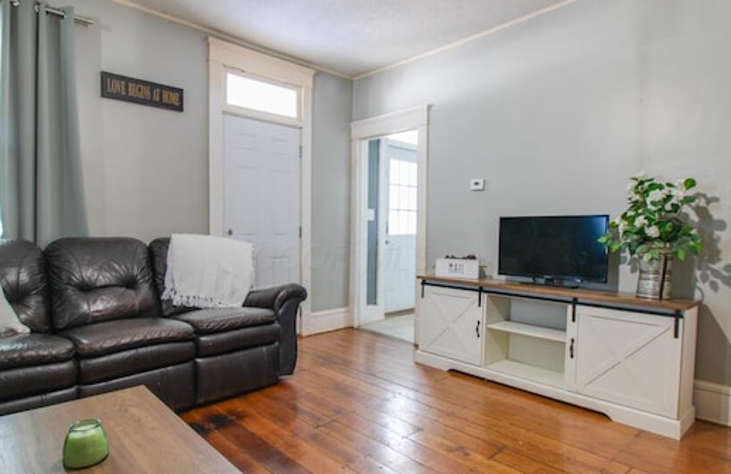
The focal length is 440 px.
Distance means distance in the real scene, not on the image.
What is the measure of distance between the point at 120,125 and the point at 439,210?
107 inches

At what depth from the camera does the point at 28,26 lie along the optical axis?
2755 mm

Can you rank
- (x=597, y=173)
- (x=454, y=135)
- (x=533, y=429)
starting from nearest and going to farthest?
(x=533, y=429) → (x=597, y=173) → (x=454, y=135)

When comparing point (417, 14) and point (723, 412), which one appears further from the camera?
point (417, 14)

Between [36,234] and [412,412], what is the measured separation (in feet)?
8.75

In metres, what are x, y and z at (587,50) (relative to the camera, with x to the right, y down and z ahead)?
(1.54, -1.30, 3.25)

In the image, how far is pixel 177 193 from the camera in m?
3.59

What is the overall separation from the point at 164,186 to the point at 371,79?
2.42 m

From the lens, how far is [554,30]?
341cm

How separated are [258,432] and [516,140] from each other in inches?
112

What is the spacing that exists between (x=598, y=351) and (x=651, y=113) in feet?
5.07

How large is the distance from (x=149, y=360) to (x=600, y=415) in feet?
8.80

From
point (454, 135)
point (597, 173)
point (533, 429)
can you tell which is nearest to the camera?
point (533, 429)

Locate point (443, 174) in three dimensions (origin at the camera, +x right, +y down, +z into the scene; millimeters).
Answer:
(697, -559, 4101)

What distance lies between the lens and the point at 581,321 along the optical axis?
282cm

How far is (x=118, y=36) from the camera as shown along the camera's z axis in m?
3.27

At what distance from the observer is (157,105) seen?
11.3 ft

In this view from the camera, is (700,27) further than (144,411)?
Yes

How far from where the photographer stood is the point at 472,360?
335 centimetres

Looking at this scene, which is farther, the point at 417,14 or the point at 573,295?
the point at 417,14

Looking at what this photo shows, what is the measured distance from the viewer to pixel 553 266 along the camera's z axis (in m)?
3.20

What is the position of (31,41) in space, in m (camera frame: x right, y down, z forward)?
(-2.13, -1.24, 2.77)

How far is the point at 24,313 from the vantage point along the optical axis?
2.43m
